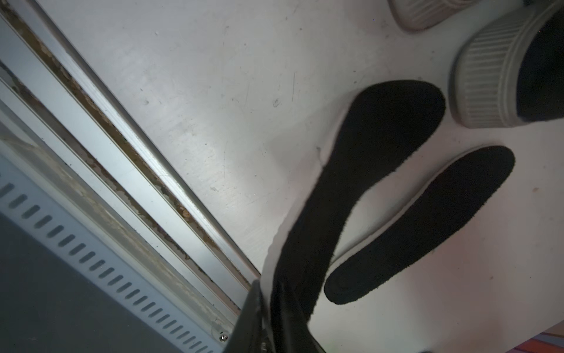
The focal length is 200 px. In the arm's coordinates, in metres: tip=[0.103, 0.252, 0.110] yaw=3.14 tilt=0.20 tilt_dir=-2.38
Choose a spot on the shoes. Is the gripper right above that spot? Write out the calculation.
Shoes: pixel (488, 76)
Going straight down, the gripper lands at: (259, 196)
Gap right in the image ≈ 0.167 m
Gap up in the image ≈ 0.098 m
Image right, in the arm's axes = (cos(yaw), sin(yaw)) = (cos(3.14), sin(3.14)) = (-1.000, 0.002)
Image up, in the arm's axes = (-sin(yaw), cos(yaw)) = (-0.002, -1.000)
Move = gap right × image right + gap up × image up = 0.167 × (-1.000, 0.002) + 0.098 × (-0.002, -1.000) = (-0.167, -0.098) m
Goal = tip + move = (0.103, 0.252) + (-0.167, -0.098) = (-0.064, 0.154) m
Length of the move = √((-0.167)² + (-0.098)²) = 0.194 m
Lined up (within 0.02 m)? 0.194 ≥ 0.02, so no
